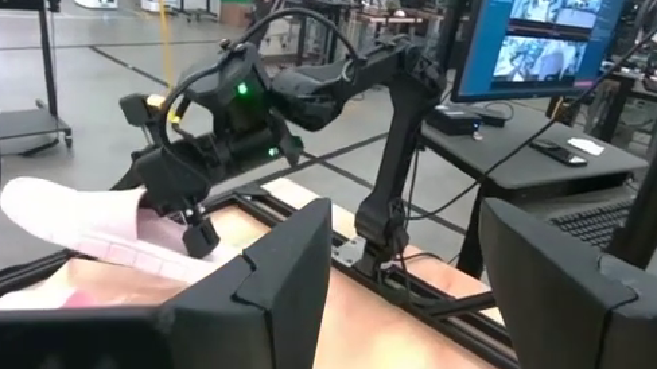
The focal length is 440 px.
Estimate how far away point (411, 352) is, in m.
0.677
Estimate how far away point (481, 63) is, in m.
1.058
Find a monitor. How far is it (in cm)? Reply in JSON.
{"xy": [548, 4], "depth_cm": 111.5}
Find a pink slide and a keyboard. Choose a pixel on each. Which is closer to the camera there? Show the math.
Pink slide: at (93, 222), depth ≈ 42.0 cm
Keyboard: at (590, 224), depth ≈ 94.1 cm
Depths: 42.0 < 94.1
Closer to the camera: pink slide
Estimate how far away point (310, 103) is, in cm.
47.0
